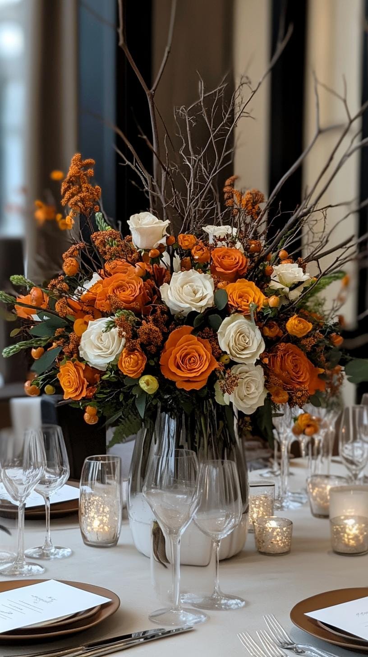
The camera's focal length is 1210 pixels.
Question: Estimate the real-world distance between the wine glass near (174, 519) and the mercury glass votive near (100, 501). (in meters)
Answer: about 0.29 m

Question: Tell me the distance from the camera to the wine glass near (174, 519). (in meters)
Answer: about 1.42 m

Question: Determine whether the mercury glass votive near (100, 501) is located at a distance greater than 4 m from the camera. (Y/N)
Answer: N

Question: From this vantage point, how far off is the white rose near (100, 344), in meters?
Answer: about 1.53 m

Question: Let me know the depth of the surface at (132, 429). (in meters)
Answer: about 1.64 m

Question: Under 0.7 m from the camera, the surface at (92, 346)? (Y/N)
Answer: N

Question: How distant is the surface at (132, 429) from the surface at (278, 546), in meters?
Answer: about 0.27 m

